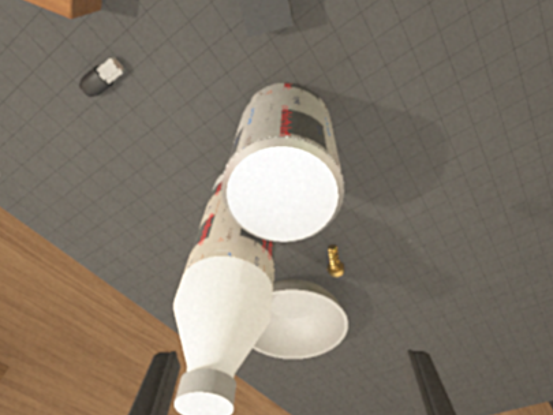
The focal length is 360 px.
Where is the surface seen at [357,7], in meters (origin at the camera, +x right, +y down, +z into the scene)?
(0.057, -0.137, 0.254)

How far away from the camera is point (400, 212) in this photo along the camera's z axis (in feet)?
1.14

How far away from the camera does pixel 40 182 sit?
0.35 meters

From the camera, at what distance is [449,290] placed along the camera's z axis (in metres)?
0.41

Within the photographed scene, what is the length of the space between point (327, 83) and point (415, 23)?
0.07 metres

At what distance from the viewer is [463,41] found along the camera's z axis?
0.26 metres

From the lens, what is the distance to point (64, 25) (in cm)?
27.1

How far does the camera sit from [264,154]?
0.20m

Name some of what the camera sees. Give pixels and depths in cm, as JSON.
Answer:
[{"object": "bottle", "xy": [221, 309], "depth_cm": 20.4}, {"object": "plug", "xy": [100, 78], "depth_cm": 27.8}, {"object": "bolt", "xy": [335, 264], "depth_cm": 37.3}, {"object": "bowl", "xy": [302, 321], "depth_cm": 43.9}, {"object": "can", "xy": [283, 165], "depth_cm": 20.2}]

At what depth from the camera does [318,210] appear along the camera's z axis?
0.716ft

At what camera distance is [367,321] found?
0.45 meters

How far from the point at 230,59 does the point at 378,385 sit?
1.656ft

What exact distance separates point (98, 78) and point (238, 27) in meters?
0.11

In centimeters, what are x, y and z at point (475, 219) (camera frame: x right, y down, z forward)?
(20.1, 1.2, 34.9)

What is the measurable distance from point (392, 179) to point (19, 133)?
12.98 inches
